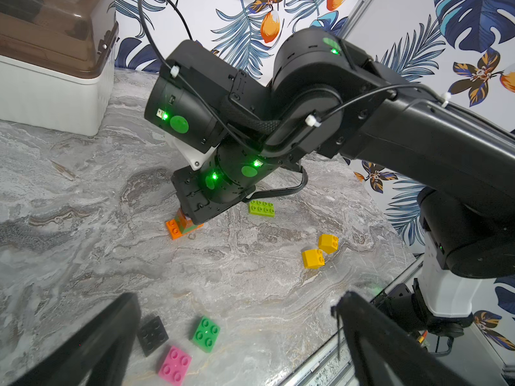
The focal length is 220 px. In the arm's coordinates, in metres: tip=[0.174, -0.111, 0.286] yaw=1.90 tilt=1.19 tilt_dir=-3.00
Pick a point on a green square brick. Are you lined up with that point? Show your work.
Green square brick: at (207, 331)
Spot straight below the gripper: (157, 348)
Gap right in the picture: about 0.067 m
Gap up in the picture: about 0.019 m
Picture right, in the arm's axes = (cos(yaw), sin(yaw)) = (cos(1.90), sin(1.90)) = (-0.323, 0.946)
Picture up, in the arm's axes = (-sin(yaw), cos(yaw)) = (-0.946, -0.323)
Move = gap right * picture right + gap up * picture up = 0.067 * (-0.323, 0.946) + 0.019 * (-0.946, -0.323) = (-0.040, 0.057) m
Target = tip + move = (0.174, -0.111) + (-0.040, 0.057) = (0.134, -0.054) m
Distance to move = sqrt((-0.040)^2 + 0.057^2) = 0.070 m
Lined up (within 0.02 m)? 0.070 >= 0.02, so no
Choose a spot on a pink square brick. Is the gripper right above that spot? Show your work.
Pink square brick: at (173, 370)
Spot straight below the gripper: (157, 348)
Gap right in the picture: about 0.025 m
Gap up in the picture: about -0.021 m
Picture right, in the arm's axes = (cos(yaw), sin(yaw)) = (cos(1.90), sin(1.90)) = (-0.323, 0.946)
Picture up, in the arm's axes = (-sin(yaw), cos(yaw)) = (-0.946, -0.323)
Move = gap right * picture right + gap up * picture up = 0.025 * (-0.323, 0.946) + (-0.021) * (-0.946, -0.323) = (0.012, 0.030) m
Target = tip + move = (0.174, -0.111) + (0.012, 0.030) = (0.186, -0.081) m
Distance to move = sqrt(0.012^2 + 0.030^2) = 0.032 m
Lined up (within 0.02 m)? 0.032 >= 0.02, so no
